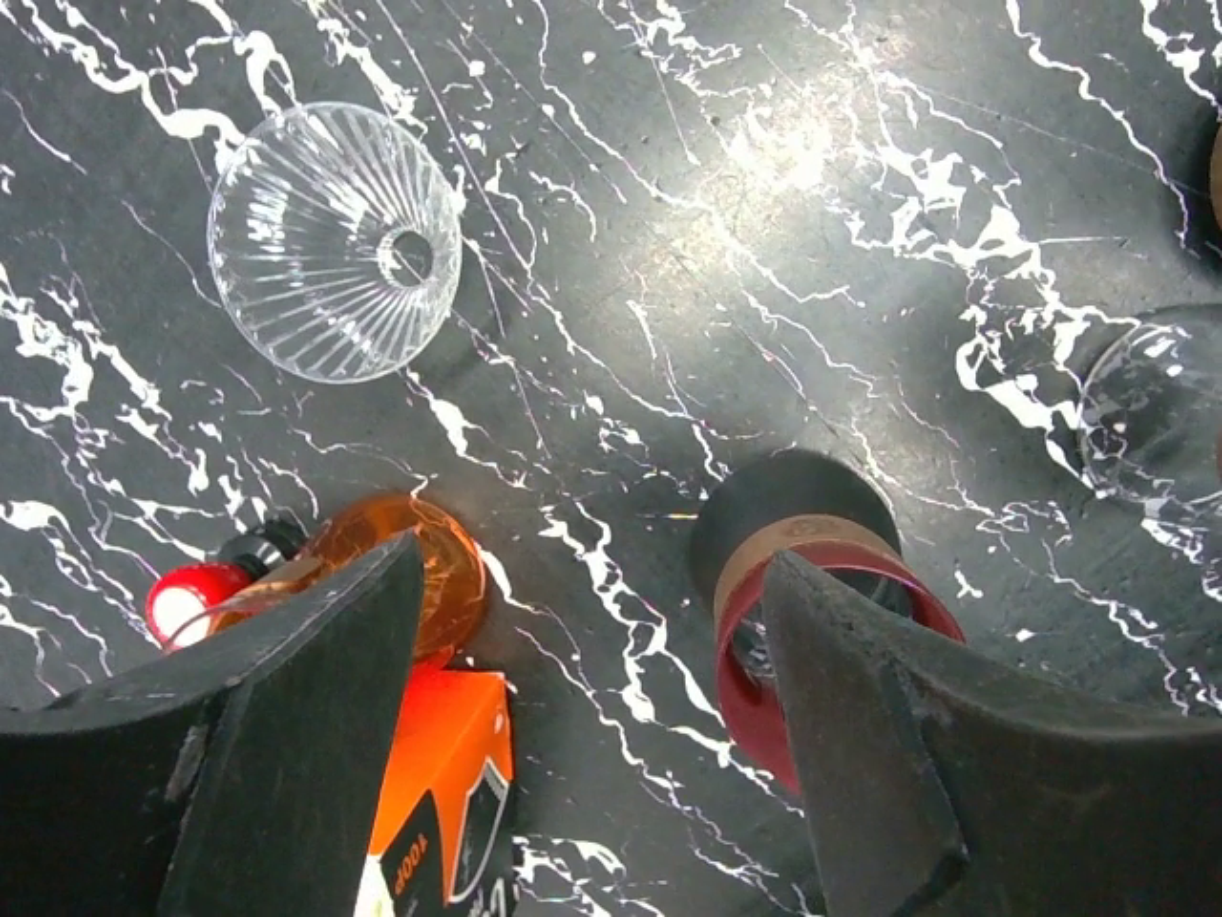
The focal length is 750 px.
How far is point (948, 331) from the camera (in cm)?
31.4
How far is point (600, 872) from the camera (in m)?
0.39
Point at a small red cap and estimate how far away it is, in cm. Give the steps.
Pixel: (188, 591)
Edges: (157, 636), (220, 562)
Apparent span = sqrt((220 - 157)^2 + (636 - 562)^2) = 97 px
True span: about 3.8 cm
Distance = focal length * true span / apparent span = 750 * 3.8 / 97 = 29.4 cm
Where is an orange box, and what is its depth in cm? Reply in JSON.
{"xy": [440, 860], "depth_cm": 28.6}
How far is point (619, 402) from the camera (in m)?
0.34
